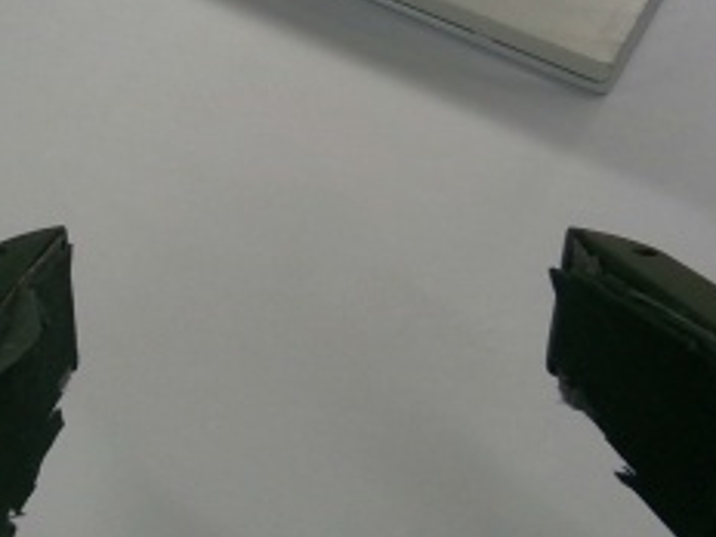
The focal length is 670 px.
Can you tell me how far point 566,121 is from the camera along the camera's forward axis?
29.0cm

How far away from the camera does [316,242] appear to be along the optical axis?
0.788 ft

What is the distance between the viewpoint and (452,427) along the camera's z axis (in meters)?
0.209

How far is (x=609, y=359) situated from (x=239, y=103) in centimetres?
21.6

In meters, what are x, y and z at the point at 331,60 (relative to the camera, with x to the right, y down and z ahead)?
(-0.012, -0.093, 0.296)

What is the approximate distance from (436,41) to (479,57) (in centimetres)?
2.1

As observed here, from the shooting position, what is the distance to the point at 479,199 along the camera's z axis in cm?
26.0

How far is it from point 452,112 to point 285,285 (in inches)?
4.36

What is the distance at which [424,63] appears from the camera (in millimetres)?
301

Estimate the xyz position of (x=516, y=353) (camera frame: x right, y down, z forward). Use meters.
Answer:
(0.049, 0.027, 0.226)

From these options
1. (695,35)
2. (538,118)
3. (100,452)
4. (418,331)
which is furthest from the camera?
(695,35)

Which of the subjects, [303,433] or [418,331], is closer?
[303,433]

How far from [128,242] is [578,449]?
159 mm

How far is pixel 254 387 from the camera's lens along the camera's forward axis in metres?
0.207

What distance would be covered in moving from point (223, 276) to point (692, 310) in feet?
0.550

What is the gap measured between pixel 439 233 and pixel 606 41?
12.6cm

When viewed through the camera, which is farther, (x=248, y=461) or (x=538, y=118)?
(x=538, y=118)

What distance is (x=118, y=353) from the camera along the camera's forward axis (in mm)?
207

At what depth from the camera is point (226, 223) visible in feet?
0.787

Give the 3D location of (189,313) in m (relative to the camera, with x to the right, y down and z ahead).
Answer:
(-0.056, 0.015, 0.218)

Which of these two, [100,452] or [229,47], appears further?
[229,47]

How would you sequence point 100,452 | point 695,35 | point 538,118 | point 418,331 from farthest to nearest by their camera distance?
point 695,35 > point 538,118 > point 418,331 > point 100,452

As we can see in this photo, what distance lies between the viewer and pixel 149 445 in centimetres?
19.2
